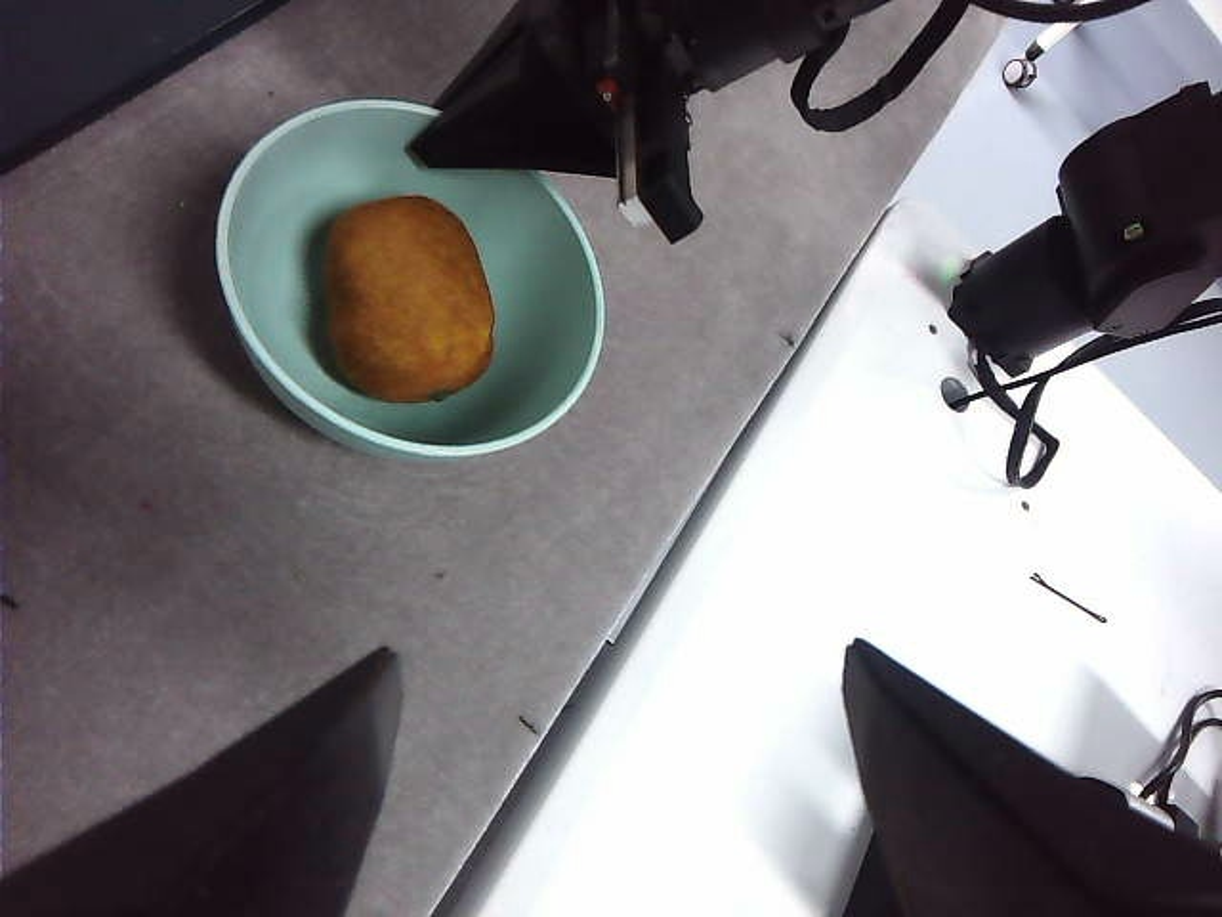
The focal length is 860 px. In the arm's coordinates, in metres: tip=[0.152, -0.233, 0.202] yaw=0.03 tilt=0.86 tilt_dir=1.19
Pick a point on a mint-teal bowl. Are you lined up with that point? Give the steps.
Mint-teal bowl: at (337, 157)
Where the gripper would land, going straight down: (386, 764)
Gap right in the picture ≈ -0.046 m
Gap up in the picture ≈ 0.182 m
Picture right, in the arm's axes = (cos(yaw), sin(yaw)) = (cos(0.03), sin(0.03)) = (1.000, 0.030)
Picture up, in the arm's axes = (-sin(yaw), cos(yaw)) = (-0.030, 1.000)
Move = gap right × picture right + gap up × picture up = -0.046 × (1.000, 0.030) + 0.182 × (-0.030, 1.000) = (-0.051, 0.181) m
Target = tip + move = (0.152, -0.233) + (-0.051, 0.181) = (0.101, -0.052) m
Length of the move = √((-0.051)² + 0.181²) = 0.188 m
Lined up (within 0.02 m)? 0.188 ≥ 0.02, so no
